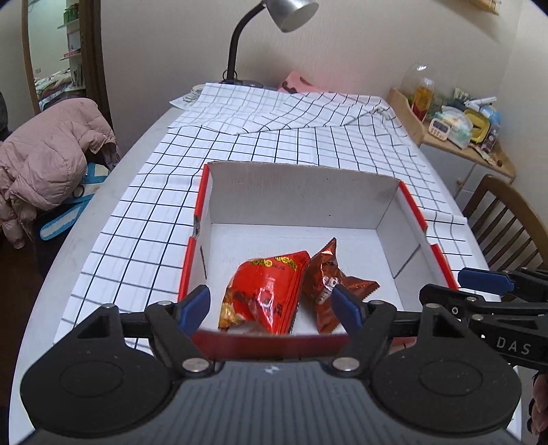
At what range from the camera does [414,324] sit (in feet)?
0.265

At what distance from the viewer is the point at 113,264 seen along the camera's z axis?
307 mm

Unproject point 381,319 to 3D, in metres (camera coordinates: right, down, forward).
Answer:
(0.040, 0.033, 0.083)

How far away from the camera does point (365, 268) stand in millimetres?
359

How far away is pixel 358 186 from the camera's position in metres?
0.347

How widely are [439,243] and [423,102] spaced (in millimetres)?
597

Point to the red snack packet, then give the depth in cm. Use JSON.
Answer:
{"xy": [265, 294], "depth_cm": 23.9}

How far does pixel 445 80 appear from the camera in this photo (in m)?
0.784

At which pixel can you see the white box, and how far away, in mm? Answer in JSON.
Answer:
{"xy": [301, 191], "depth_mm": 349}

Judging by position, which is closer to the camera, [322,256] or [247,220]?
[322,256]

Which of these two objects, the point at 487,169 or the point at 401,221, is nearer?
the point at 401,221

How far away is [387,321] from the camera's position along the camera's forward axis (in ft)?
0.265

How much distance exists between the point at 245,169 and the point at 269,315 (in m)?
0.182

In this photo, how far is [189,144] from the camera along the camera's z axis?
20.84 inches

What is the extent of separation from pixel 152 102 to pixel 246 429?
1.212 m

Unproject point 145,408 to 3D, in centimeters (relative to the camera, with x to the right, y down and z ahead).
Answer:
(-2.8, 4.0, 4.0)

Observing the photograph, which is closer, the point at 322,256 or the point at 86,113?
the point at 322,256

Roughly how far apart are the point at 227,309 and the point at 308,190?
0.191 meters

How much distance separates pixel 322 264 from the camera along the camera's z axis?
0.930ft

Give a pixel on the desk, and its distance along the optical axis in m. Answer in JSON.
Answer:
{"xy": [102, 212], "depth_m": 0.367}
